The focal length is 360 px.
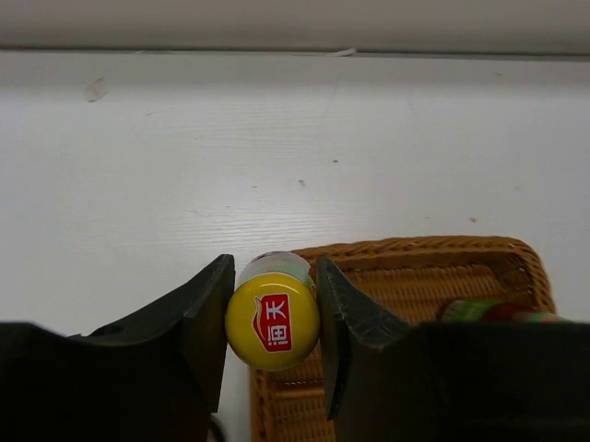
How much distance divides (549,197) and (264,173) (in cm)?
34.8

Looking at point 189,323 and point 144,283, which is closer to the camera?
point 189,323

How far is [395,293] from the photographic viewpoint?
390mm

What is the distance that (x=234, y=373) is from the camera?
0.37 meters

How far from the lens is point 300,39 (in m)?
0.44

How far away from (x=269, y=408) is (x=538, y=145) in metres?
0.44

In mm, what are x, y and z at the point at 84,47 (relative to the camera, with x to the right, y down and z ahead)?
(-248, -216, 436)

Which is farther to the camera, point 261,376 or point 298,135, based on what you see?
point 298,135

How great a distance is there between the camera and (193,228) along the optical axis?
1.298 feet

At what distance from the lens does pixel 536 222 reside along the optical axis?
1.403 ft

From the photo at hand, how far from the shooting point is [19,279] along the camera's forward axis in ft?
1.22

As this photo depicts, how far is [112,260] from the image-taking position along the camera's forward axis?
1.254 ft

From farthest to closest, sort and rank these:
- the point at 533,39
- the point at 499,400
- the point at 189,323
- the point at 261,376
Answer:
1. the point at 533,39
2. the point at 261,376
3. the point at 189,323
4. the point at 499,400

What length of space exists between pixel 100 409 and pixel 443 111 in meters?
0.49

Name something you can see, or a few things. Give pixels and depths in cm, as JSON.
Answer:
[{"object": "cap", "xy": [273, 322], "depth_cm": 11.3}]

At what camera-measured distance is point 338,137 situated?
1.419 feet

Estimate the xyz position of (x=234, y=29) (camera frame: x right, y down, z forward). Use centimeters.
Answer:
(-6.2, -22.8, 41.9)

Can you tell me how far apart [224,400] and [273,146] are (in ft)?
0.91
